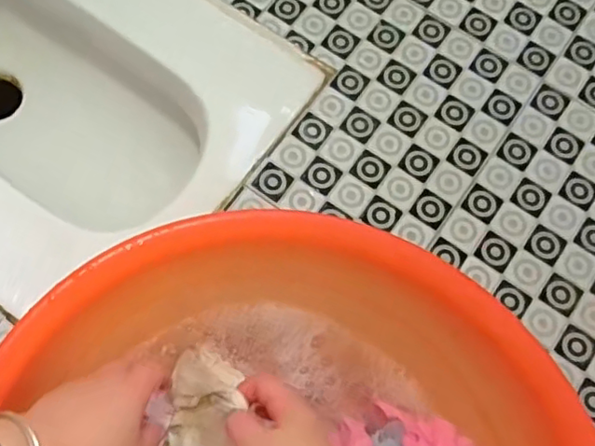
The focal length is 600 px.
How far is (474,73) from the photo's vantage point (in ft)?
2.408

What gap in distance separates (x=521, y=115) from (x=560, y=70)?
0.260 feet

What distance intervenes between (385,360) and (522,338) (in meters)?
0.136

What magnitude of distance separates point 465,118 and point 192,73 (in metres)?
0.308

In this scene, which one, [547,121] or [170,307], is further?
[547,121]

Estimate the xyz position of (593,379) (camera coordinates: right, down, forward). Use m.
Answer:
(0.284, 0.155, 0.635)

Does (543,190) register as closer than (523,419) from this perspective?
No

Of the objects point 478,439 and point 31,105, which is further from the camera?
point 31,105

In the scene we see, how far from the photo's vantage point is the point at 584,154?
722 millimetres

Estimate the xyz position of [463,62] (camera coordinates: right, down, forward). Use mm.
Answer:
(183, -181, 738)

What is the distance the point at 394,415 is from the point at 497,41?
449 millimetres

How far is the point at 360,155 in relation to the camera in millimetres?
676

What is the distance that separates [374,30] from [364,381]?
0.405 m

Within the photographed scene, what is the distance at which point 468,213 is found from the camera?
0.674 m

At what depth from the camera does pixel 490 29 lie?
0.757 meters

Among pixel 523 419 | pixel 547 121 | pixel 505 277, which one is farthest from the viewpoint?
pixel 547 121

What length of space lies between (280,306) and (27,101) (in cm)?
51.9

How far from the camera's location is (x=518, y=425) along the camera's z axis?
503mm

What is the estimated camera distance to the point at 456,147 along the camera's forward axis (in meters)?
0.698

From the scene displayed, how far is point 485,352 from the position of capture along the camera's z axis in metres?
0.508

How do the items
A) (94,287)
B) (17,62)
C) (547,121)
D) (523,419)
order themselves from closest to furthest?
(94,287), (523,419), (547,121), (17,62)

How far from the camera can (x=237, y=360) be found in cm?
54.9

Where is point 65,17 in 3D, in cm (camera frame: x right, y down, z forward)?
(-32.9, -29.0, 82.0)
